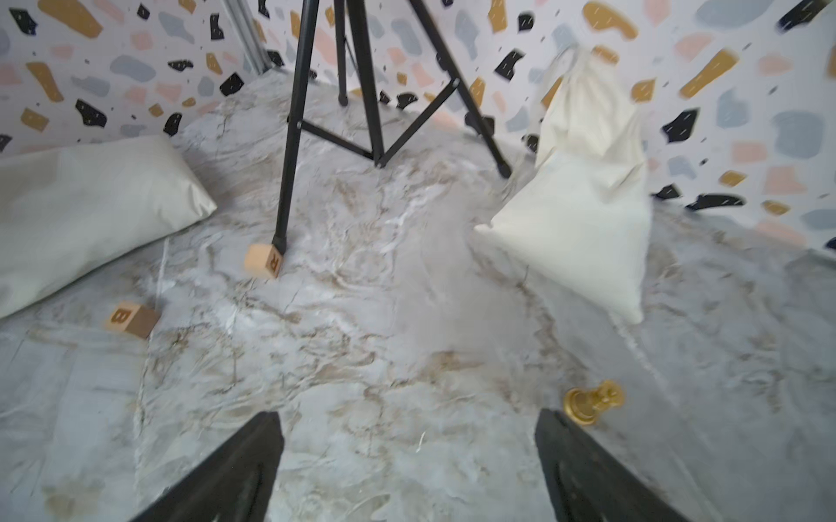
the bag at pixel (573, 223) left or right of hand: right
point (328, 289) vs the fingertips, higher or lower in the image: higher
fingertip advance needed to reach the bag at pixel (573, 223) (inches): 8.6
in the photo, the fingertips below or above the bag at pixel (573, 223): below
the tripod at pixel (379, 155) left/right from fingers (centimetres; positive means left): 5.1
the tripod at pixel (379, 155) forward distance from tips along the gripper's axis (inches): 14.9
